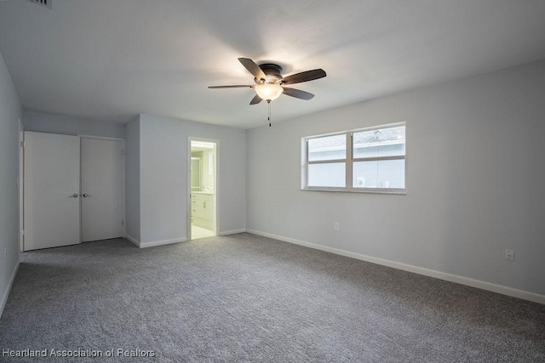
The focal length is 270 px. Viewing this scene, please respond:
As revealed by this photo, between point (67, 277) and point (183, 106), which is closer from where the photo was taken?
point (67, 277)

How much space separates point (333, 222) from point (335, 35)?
3015mm

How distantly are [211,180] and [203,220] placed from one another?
1314mm

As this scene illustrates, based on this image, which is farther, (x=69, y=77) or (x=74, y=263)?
(x=74, y=263)

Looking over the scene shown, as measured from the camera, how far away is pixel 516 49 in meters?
2.47

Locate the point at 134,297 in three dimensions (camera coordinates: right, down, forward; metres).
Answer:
(-1.42, 1.18, 2.79)

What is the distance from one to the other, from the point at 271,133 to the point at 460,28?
12.6 ft

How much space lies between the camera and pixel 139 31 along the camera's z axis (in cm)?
215

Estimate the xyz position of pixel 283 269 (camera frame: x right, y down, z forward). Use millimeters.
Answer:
(144, 1194, 3678)

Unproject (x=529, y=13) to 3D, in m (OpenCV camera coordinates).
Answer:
(1.83, -1.20, 1.94)

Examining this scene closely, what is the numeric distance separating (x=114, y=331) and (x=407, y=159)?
3708 mm

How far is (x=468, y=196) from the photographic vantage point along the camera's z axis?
10.3 ft

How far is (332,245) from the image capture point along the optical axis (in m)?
4.57

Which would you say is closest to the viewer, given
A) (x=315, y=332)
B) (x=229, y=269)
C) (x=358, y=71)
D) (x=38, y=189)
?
(x=315, y=332)

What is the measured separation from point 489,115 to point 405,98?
967 millimetres

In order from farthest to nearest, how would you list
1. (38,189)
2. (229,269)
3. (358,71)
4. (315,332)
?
(38,189)
(229,269)
(358,71)
(315,332)

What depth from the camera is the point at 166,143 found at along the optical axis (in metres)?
5.10

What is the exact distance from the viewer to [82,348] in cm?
194

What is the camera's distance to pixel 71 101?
4055 mm

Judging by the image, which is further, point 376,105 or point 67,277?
point 376,105

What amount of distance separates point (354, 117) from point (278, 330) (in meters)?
3.22

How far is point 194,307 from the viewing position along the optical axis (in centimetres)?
259

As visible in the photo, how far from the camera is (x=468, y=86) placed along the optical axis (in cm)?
312
